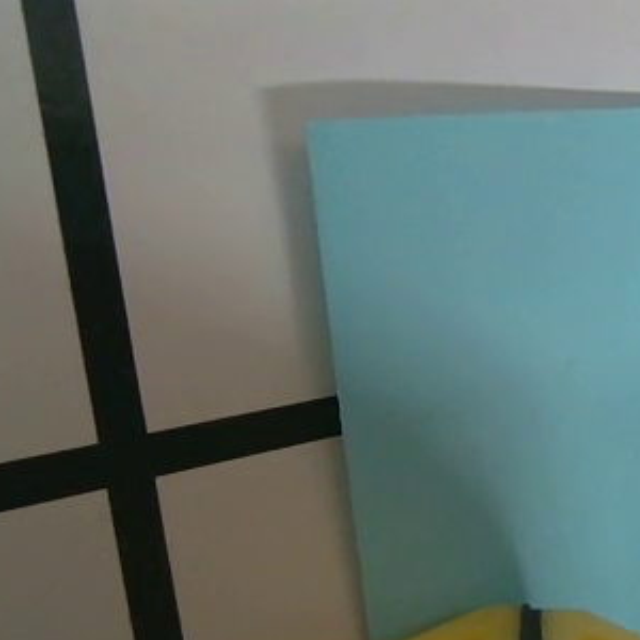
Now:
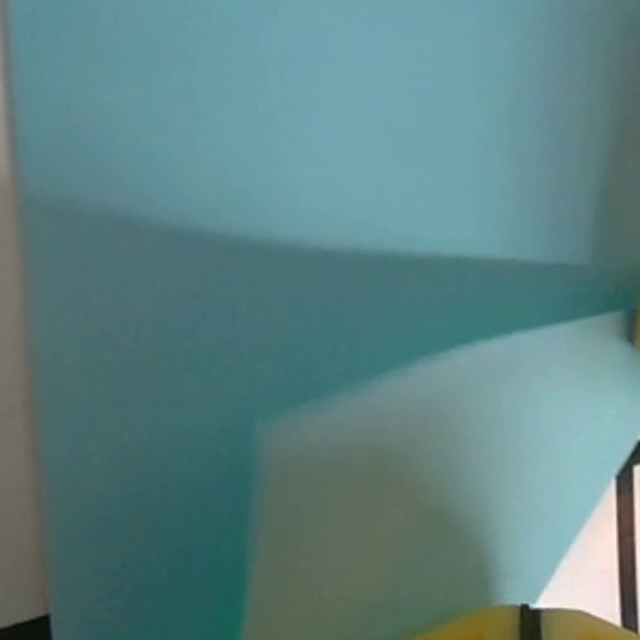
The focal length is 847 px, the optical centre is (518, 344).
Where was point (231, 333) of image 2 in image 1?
out of view
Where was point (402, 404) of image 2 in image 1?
out of view
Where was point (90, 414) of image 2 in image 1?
out of view
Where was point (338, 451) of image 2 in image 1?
out of view
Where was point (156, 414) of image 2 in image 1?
out of view
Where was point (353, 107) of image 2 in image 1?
out of view
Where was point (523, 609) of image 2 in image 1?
on the gripper
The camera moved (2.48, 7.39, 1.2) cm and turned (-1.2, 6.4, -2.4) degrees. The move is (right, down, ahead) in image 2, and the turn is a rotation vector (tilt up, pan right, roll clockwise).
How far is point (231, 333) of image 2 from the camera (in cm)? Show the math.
In image 1: out of view, so can't triangulate
Depth ≈ 9.3 cm
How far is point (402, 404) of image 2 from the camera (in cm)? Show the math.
In image 1: out of view, so can't triangulate
Depth ≈ 10.7 cm
